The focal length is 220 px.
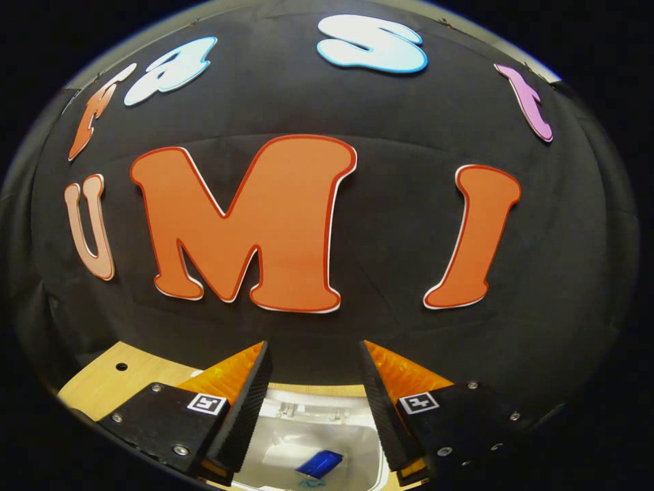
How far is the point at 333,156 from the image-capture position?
25.2 cm

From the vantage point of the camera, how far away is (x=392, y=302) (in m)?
0.34

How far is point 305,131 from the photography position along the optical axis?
243mm

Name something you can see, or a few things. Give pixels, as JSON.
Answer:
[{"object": "garbage bin", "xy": [311, 437]}]

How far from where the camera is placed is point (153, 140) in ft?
0.74

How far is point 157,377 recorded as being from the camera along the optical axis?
0.39 meters

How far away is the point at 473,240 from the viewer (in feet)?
0.99

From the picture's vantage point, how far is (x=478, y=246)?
308 millimetres

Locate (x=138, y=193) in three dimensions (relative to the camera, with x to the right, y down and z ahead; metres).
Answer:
(-0.309, -0.103, 0.252)

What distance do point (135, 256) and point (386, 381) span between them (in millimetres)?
443

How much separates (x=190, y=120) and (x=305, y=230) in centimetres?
26.0

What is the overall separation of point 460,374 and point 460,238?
507 mm

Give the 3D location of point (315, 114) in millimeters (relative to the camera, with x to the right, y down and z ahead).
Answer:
(-12, -191, 235)

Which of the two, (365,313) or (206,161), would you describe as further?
(365,313)

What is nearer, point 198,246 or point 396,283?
point 198,246

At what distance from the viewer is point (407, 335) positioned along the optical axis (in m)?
0.38

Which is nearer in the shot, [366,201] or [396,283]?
[366,201]

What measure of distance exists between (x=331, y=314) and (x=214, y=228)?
237mm
